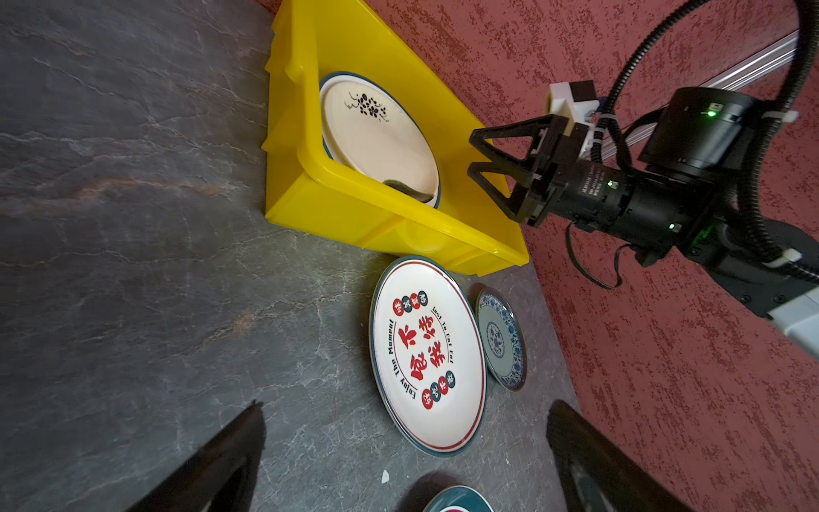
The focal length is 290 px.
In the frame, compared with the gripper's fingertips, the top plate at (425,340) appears higher.
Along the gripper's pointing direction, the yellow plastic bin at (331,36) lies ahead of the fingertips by 33.8 cm.
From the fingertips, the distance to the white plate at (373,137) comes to 29.9 cm.
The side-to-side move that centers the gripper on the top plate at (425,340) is 2.5 cm to the right.
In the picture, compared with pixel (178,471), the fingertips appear higher.
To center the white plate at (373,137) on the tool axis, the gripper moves 3.4 cm to the left and 5.1 cm up.
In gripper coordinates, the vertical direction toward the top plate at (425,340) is down.
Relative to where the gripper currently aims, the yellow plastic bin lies 8.1 cm to the left and 14.8 cm up.
